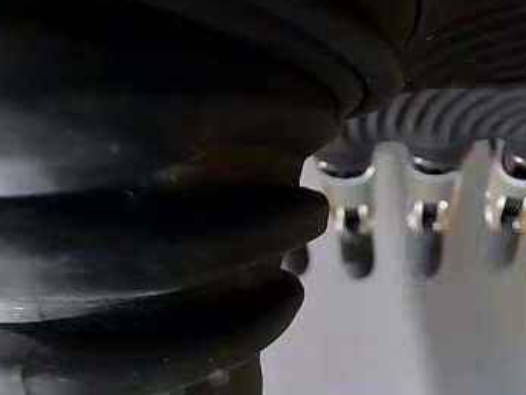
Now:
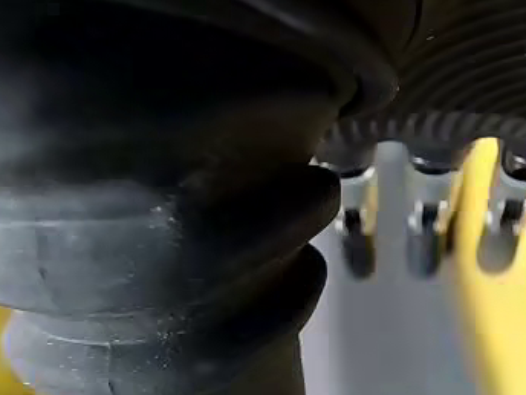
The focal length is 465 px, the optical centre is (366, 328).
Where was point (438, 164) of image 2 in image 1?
on the gripper
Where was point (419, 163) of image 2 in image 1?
on the gripper
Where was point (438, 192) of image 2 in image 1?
on the gripper
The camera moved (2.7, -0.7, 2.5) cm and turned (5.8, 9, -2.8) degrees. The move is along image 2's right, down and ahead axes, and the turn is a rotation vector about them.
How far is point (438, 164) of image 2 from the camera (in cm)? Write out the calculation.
Same point in image 1: it moves with the camera, so can't triangulate
Depth by eye: about 14.3 cm
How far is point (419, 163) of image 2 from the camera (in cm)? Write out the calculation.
Same point in image 1: it moves with the camera, so can't triangulate
Depth by eye: about 14.7 cm
